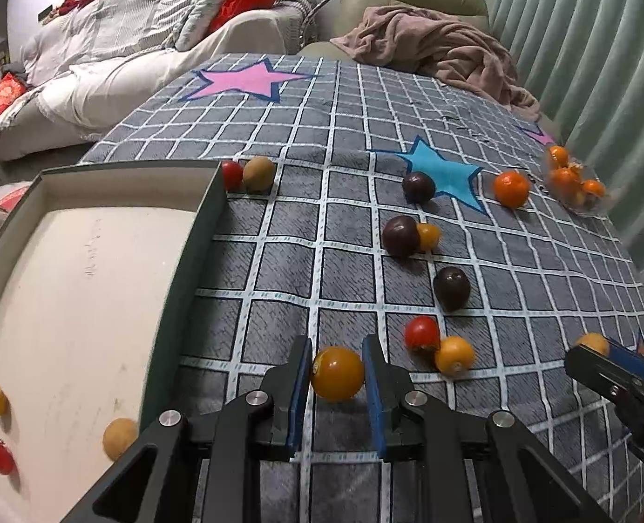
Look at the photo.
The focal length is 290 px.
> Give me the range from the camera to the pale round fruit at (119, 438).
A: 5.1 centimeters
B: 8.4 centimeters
B: 8.4 centimeters
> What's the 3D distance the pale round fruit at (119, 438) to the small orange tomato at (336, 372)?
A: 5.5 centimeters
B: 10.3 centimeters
B: 10.3 centimeters
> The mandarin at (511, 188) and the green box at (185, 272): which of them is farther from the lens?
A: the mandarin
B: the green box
A: the mandarin
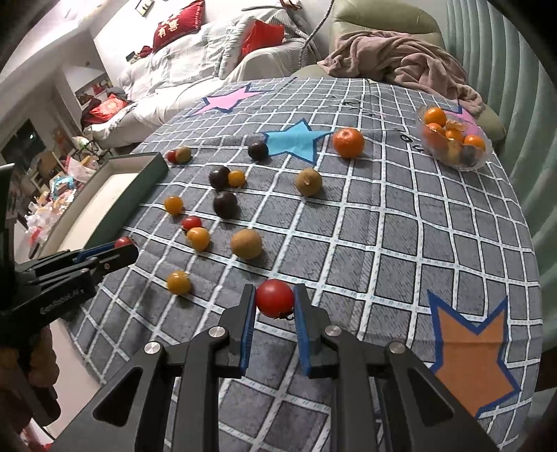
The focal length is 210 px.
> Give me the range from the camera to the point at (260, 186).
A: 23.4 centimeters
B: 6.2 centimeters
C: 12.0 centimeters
A: 23.4 centimeters
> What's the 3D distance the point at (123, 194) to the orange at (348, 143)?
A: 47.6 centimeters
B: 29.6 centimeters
B: 29.6 centimeters
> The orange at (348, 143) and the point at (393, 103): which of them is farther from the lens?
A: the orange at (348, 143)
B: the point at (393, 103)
B: the point at (393, 103)
